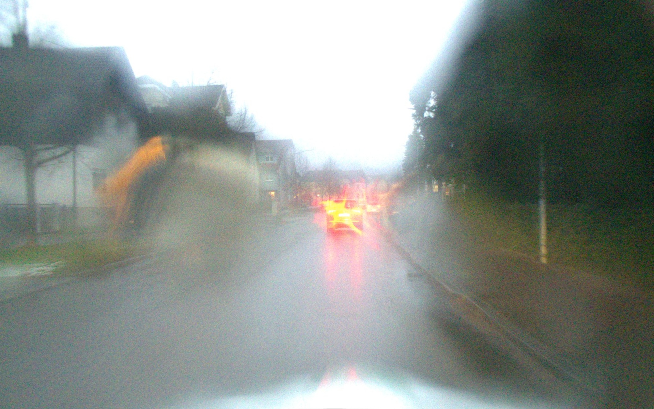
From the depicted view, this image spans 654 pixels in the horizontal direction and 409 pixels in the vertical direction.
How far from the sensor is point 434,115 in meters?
18.2

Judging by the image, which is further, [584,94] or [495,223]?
[495,223]

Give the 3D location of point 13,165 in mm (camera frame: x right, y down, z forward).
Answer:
(-17660, -1892, 30460)

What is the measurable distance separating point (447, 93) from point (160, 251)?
9.82 metres

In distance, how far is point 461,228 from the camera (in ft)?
65.2

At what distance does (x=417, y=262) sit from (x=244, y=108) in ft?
65.0

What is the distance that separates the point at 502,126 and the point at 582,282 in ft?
15.9

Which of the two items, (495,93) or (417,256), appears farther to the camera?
(417,256)

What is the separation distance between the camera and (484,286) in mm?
9564

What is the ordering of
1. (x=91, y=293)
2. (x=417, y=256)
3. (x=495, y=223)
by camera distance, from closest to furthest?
(x=91, y=293)
(x=417, y=256)
(x=495, y=223)

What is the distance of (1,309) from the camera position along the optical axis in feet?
26.3

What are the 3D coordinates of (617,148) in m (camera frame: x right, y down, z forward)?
(4.37, -0.77, 8.45)

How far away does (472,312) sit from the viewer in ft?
24.9

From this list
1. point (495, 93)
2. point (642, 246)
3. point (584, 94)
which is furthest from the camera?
point (495, 93)

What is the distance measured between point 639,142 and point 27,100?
1596cm

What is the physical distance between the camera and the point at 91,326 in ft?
21.9

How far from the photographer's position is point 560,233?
1093cm

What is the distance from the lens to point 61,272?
1183 cm

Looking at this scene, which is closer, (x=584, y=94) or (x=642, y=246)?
(x=584, y=94)

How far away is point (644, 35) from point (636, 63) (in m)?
0.31

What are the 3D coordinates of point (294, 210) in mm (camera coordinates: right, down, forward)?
(-4055, 951, 59136)

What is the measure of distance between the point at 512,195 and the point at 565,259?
4.51 m

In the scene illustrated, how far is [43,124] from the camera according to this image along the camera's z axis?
15910 mm
